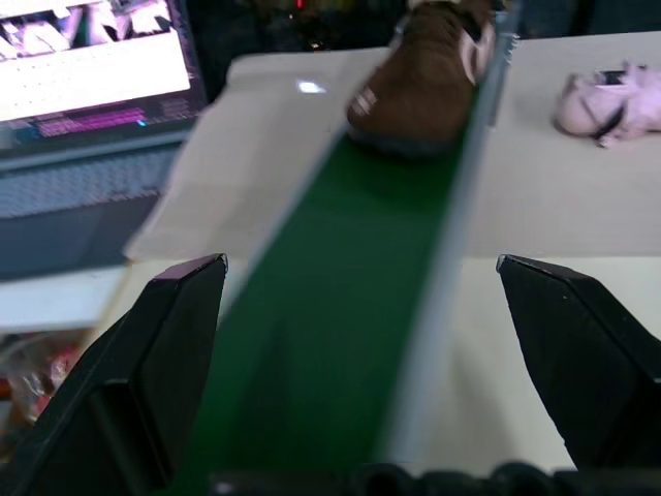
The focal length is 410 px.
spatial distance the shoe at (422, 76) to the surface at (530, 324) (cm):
17.9
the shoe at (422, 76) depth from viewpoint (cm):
22.8
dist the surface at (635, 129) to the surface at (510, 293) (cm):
33.3
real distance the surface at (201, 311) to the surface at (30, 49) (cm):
54.6
